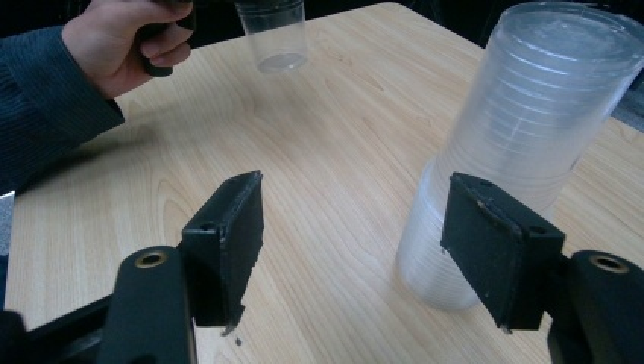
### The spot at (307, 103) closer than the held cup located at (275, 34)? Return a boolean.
false

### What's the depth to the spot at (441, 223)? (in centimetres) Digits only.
18.1

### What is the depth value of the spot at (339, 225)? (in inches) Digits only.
11.2

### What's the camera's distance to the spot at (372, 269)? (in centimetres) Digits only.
25.6

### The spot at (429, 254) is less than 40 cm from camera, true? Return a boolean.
true

